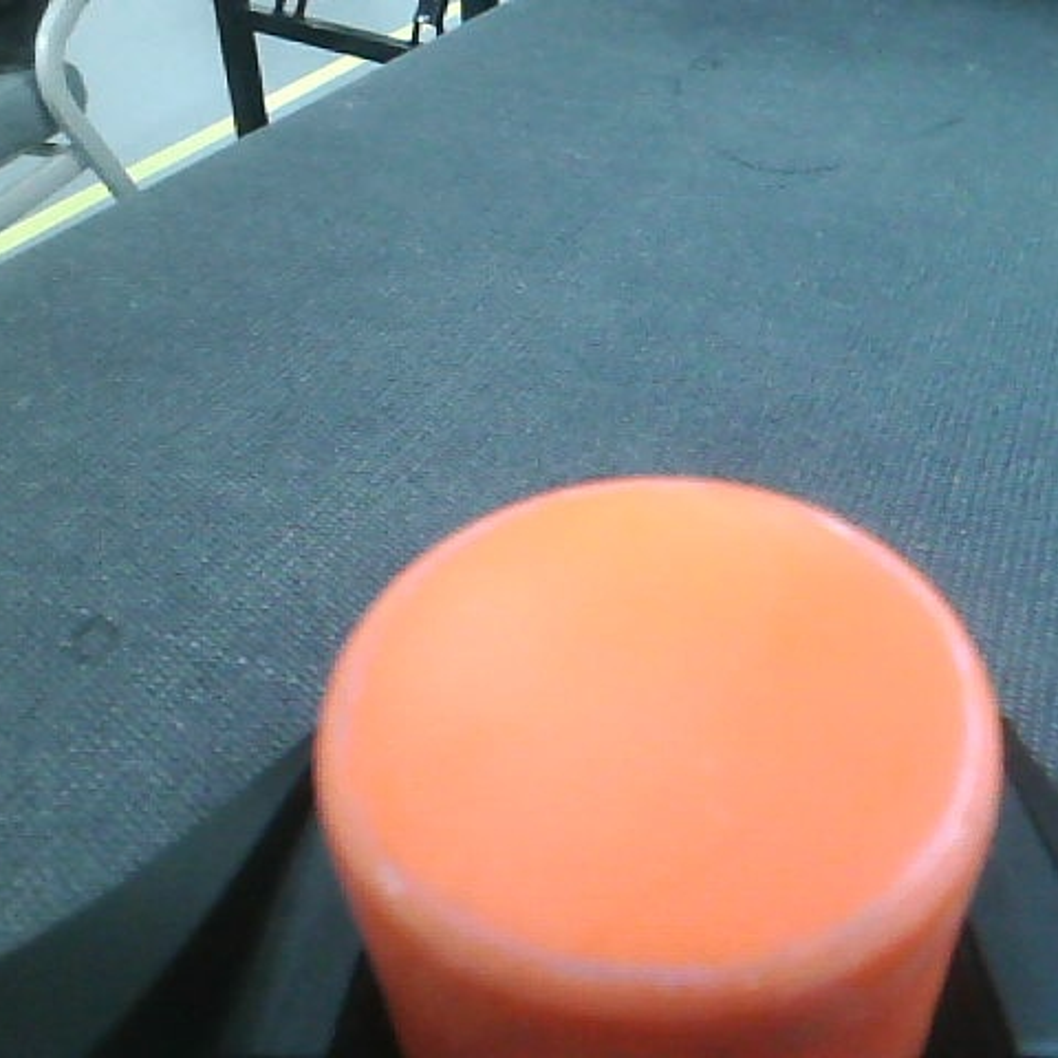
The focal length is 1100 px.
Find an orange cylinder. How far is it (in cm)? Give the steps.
Location: (657, 739)
Edges: (316, 768), (999, 768)
Apparent span = 999 - 316 = 683 px
True span ~ 4.3 cm
Depth = focal length * true span / apparent span = 1100 * 4.3 / 683 = 6.9 cm
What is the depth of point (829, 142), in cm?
37.7
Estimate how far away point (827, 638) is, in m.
0.077
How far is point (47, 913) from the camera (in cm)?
15.0
